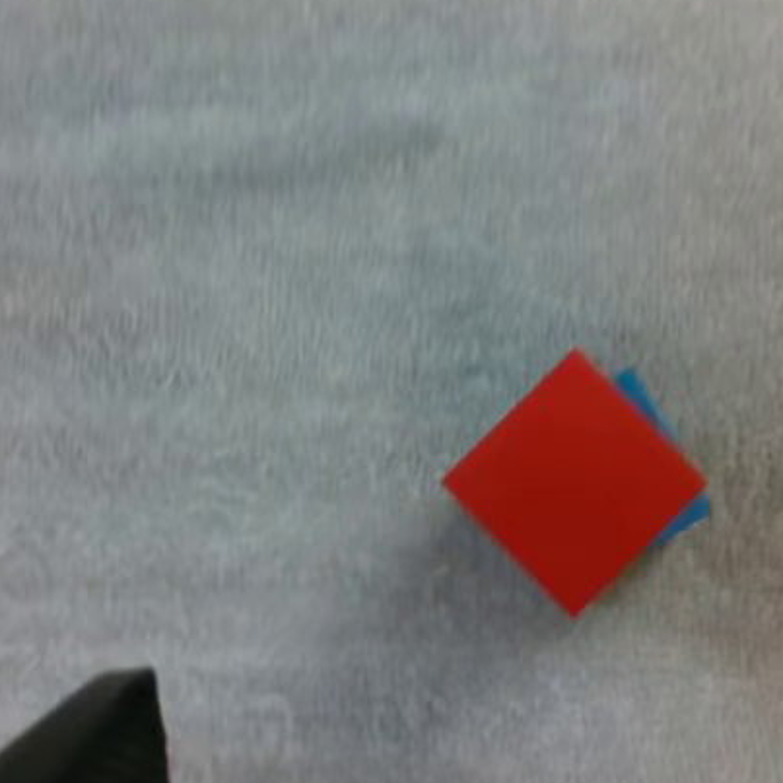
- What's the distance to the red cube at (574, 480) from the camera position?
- About 23.9 cm.
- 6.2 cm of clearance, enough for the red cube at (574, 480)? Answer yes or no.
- Yes.
